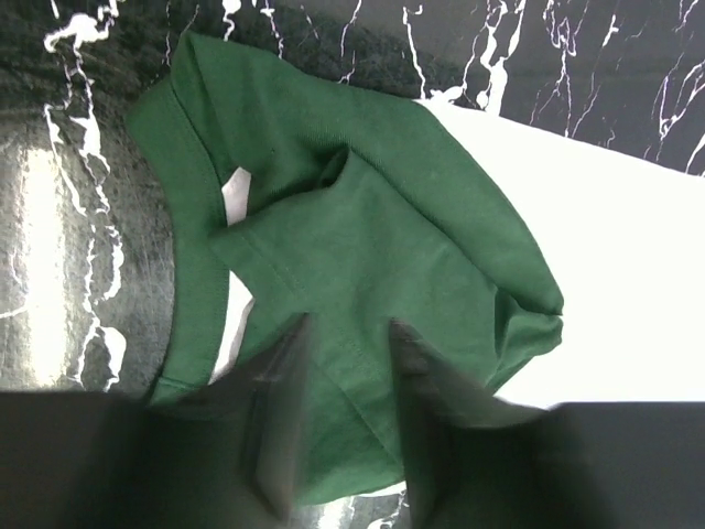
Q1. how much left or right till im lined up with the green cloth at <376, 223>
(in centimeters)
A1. 1.2cm right.

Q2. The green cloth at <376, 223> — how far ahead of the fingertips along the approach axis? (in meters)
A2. 0.071m.

